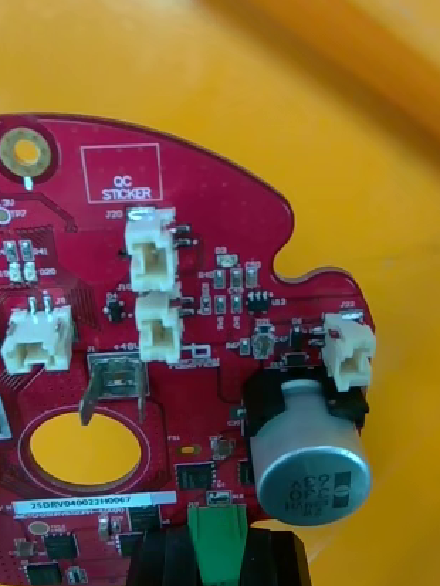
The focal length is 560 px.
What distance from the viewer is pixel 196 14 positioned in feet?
0.634

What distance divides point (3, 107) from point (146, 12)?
0.063 metres

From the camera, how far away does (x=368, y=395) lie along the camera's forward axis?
0.246m

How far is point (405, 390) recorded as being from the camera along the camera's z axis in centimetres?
24.5

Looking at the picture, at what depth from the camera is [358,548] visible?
0.829 feet

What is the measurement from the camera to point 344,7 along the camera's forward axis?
14.3 centimetres

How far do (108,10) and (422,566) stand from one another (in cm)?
23.6

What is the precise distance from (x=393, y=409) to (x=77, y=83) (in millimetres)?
188

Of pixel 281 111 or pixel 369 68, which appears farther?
pixel 281 111

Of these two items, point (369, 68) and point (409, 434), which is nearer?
point (369, 68)

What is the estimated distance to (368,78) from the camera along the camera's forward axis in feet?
0.637

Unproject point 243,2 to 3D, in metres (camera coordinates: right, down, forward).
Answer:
(0.008, -0.101, 0.191)

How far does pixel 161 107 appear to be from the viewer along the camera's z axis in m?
0.204

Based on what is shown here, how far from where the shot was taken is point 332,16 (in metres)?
0.154

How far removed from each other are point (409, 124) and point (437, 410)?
0.415ft

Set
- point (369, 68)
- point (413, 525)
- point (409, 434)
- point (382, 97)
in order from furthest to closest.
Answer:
point (409, 434), point (413, 525), point (382, 97), point (369, 68)

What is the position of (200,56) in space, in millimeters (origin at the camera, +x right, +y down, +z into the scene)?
(-7, -85, 198)

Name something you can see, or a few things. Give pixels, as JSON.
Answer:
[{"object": "round red circuit board", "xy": [112, 273]}]
